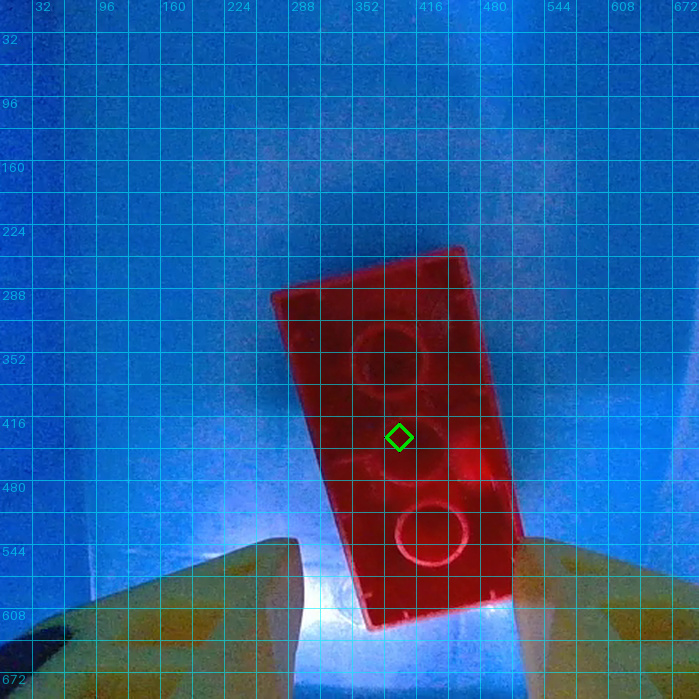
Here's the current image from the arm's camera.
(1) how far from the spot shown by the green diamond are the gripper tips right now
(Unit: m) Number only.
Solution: 0.021
